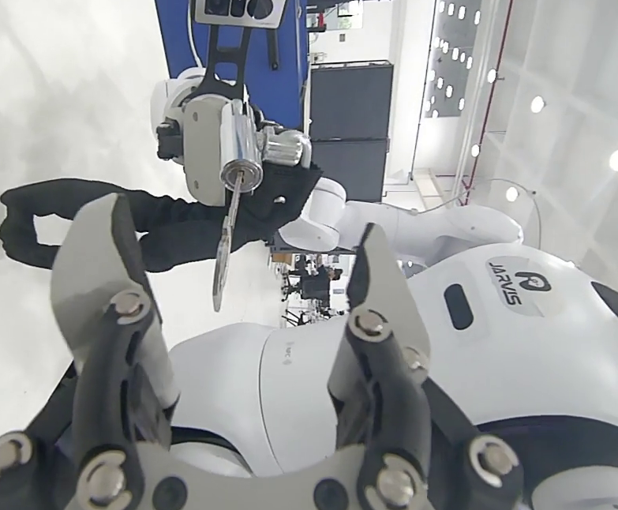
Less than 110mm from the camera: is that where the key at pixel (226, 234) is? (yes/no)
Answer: no
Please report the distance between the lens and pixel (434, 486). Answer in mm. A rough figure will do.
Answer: 74mm
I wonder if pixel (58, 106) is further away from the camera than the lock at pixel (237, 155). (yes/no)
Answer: yes
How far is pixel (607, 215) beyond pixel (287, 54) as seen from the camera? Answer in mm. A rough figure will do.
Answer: 4139mm
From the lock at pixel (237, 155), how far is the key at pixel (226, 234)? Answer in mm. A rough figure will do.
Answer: 41mm
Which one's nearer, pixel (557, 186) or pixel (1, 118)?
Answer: pixel (1, 118)
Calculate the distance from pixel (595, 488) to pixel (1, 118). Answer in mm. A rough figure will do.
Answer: 589mm
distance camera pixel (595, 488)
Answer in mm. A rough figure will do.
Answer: 348mm
